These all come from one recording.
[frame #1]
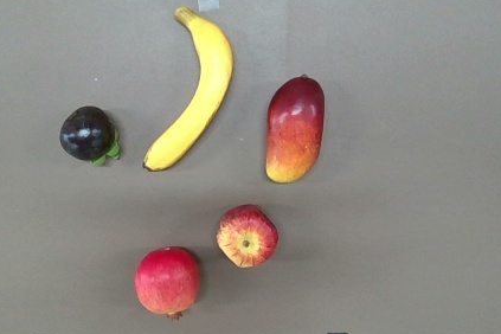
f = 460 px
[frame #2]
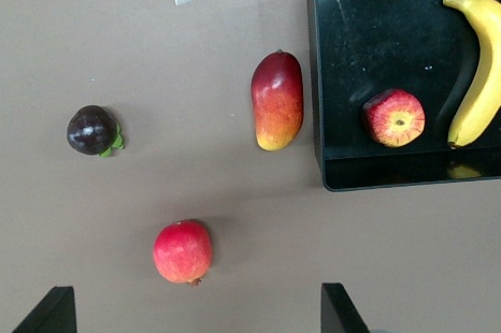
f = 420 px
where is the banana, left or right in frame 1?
Left

